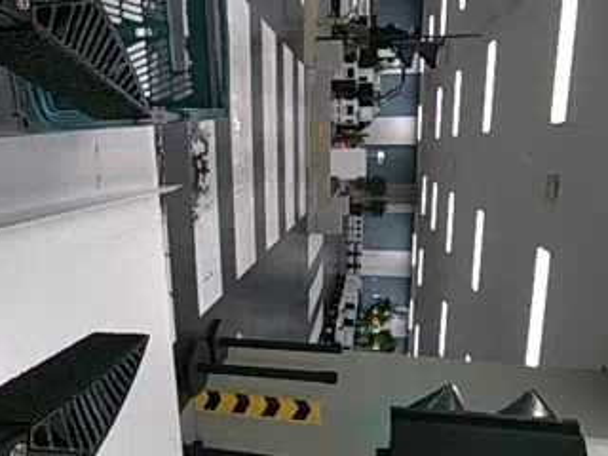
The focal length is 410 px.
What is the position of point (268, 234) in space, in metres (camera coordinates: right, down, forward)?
(-0.364, 0.069, 4.254)

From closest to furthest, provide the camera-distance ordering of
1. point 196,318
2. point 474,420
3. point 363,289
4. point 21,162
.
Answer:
point 21,162, point 474,420, point 196,318, point 363,289

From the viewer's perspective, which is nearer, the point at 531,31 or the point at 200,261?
the point at 200,261

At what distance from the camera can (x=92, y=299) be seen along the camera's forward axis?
486 mm

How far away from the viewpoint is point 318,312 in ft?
27.789

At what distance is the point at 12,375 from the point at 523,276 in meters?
4.830

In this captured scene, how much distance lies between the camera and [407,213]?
1395.5cm

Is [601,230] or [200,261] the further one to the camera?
[601,230]

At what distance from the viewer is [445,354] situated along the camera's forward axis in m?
8.229

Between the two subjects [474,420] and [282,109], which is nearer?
[474,420]

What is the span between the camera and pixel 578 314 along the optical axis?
3243 millimetres

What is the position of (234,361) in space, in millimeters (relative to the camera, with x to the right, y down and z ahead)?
(-516, 997, 3054)

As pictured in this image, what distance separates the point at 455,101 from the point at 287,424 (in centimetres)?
767.1

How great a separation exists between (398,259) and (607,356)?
37.160 feet

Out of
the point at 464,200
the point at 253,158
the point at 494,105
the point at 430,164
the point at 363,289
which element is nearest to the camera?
the point at 253,158

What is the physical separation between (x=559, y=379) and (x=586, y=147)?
5.834ft

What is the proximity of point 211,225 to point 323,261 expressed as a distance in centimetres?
648.6

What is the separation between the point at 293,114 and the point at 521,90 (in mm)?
2675

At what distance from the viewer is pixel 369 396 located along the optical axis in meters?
2.575

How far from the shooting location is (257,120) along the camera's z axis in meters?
3.721

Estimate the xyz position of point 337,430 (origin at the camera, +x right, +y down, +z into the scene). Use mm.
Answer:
(195, 1197, 2432)

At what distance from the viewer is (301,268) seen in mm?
6349

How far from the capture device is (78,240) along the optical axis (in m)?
0.460
